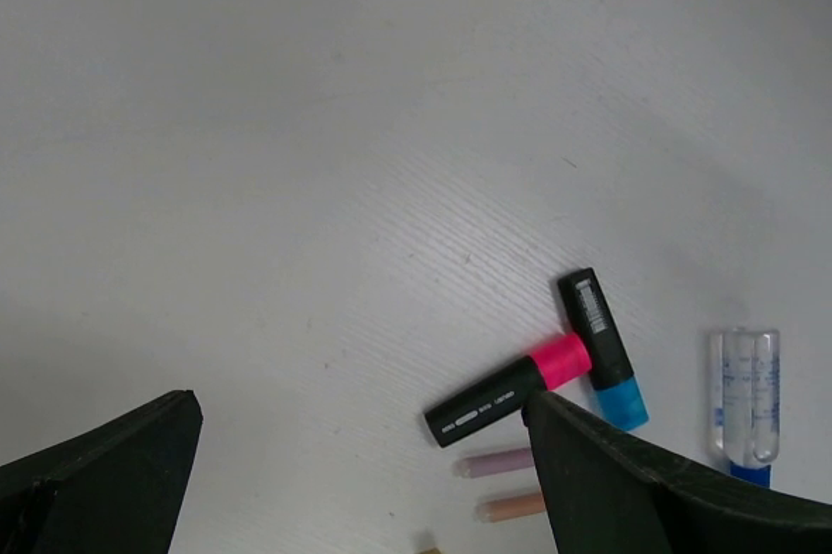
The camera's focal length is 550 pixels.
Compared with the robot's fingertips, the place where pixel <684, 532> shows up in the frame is lower.
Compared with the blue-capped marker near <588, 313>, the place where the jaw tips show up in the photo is lower.
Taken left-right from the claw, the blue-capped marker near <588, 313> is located 5.1 in to the right.
